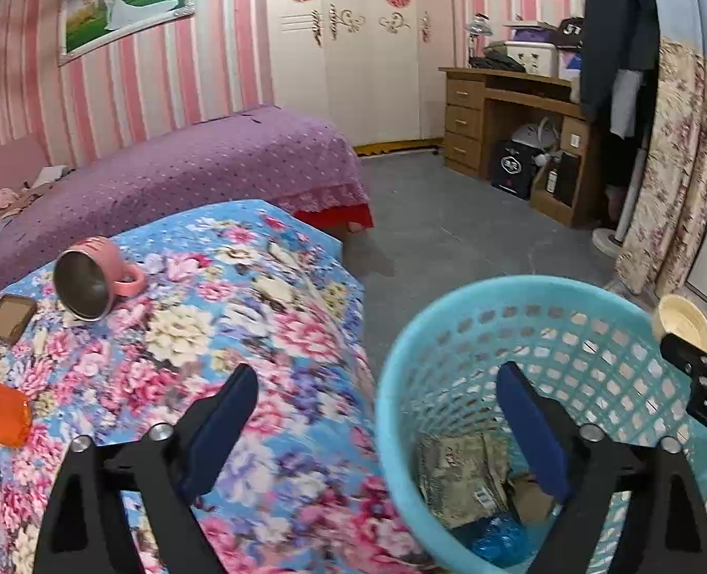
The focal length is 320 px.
Quick one: depth of the spot at pixel (265, 211)? (in cm)
41 cm
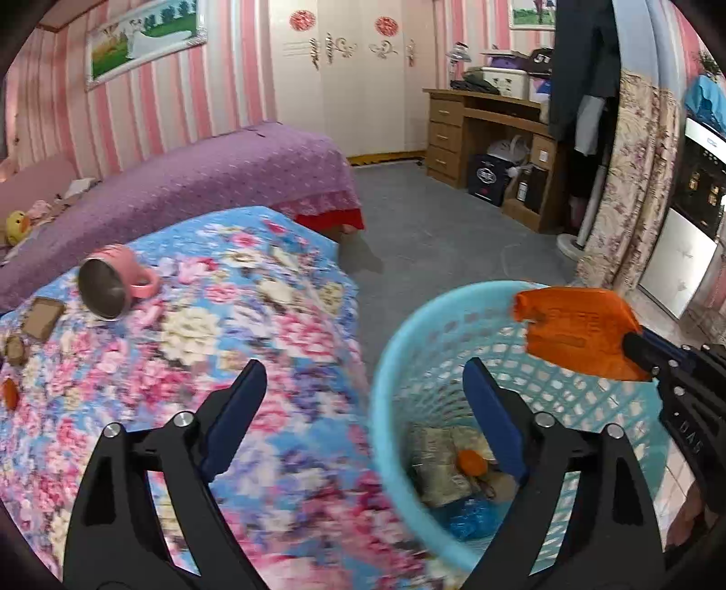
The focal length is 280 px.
Quick one: depth of the spot at pixel (195, 392)? (in cm)
16 cm
